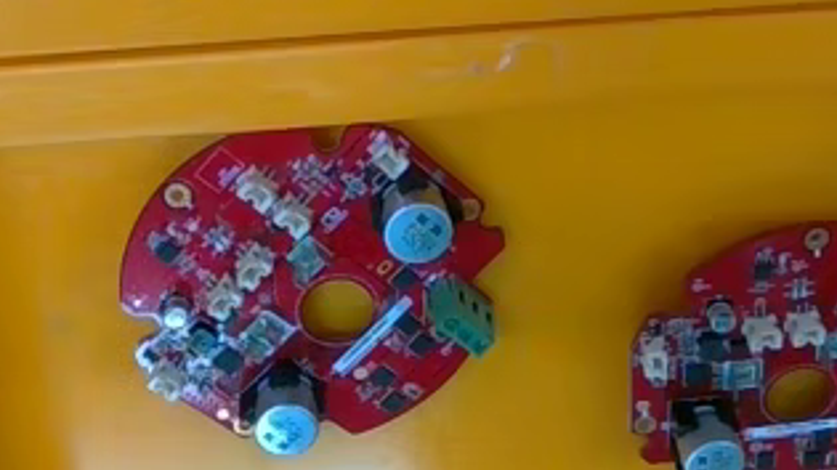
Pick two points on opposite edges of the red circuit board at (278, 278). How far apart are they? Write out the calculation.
Real span ≈ 8.6 cm
Edge pixels: (120, 278), (471, 278)
Span in the image = 471 - 120 = 351 px
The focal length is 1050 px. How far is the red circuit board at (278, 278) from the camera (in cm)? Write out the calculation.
Distance = focal length · real span / span in the image = 1050 · 8.6 / 351 = 25.7 cm
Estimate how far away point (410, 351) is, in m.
0.27
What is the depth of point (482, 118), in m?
0.26
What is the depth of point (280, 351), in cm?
26.8
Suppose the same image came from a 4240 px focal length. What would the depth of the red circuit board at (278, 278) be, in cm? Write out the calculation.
Distance = focal length · real span / span in the image = 4240 · 8.6 / 351 = 103.9 cm
